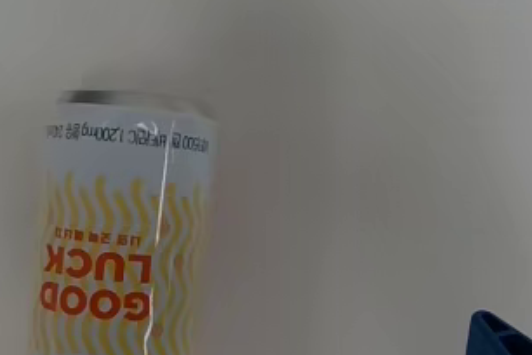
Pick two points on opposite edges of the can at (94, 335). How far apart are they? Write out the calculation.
Actual span ≈ 4.6 cm
Opposite edges: (30, 330), (191, 343)
Span in pixels = √((191 - 30)² + (343 - 330)²) = 162 px
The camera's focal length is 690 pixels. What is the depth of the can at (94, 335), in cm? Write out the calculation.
Depth = focal length · actual span / span in pixels = 690 · 4.6 / 162 = 19.6 cm
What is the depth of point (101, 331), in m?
0.19
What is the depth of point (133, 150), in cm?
19.1
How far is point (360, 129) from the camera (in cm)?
23.5
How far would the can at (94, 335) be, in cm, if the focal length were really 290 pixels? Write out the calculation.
Depth = focal length · actual span / span in pixels = 290 · 4.6 / 162 = 8.2 cm
